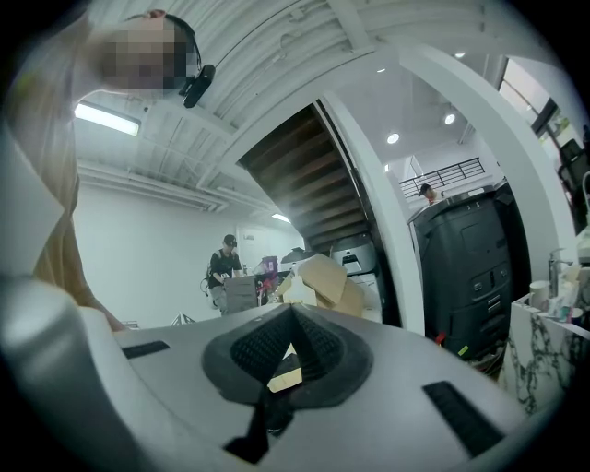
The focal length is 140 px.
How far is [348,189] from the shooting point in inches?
78.20

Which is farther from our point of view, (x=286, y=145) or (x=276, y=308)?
(x=286, y=145)

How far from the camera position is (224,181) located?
7.416 feet

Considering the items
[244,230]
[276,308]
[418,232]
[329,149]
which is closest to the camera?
[276,308]

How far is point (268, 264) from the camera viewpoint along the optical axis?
55.31 inches

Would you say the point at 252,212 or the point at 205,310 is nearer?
the point at 205,310

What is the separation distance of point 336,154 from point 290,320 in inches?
78.09

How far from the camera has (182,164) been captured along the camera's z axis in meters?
1.780

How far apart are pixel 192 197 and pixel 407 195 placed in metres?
7.401

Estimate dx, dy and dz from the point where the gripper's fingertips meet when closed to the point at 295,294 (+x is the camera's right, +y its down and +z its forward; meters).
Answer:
(0.011, 0.138, 0.316)

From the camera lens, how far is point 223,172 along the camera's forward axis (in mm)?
1907

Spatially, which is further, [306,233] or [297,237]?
[297,237]

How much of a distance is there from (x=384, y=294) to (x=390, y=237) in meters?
1.060

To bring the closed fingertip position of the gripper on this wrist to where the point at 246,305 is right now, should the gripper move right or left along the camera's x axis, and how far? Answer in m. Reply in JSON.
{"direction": "left", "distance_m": 0.406}

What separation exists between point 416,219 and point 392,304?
1.113 meters

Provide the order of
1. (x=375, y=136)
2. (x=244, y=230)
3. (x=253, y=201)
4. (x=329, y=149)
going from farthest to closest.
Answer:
(x=375, y=136), (x=244, y=230), (x=253, y=201), (x=329, y=149)

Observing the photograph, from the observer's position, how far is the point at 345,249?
1568mm

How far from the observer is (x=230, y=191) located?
2.314m

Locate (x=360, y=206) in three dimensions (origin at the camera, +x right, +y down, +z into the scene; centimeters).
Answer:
(107.8, -46.0, 209.8)

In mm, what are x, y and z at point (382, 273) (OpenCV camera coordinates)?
(1055, 466, 1479)

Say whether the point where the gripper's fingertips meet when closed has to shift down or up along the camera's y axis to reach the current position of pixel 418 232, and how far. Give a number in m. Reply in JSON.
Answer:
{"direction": "up", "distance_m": 0.065}

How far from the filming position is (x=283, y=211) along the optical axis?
257.7cm

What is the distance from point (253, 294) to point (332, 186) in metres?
1.799

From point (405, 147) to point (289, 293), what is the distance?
23.411 feet

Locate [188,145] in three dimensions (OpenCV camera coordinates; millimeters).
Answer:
(-1492, -1265, 1491)

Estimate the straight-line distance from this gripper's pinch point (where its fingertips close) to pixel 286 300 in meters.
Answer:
0.372

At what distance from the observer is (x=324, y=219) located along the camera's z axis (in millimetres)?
2465
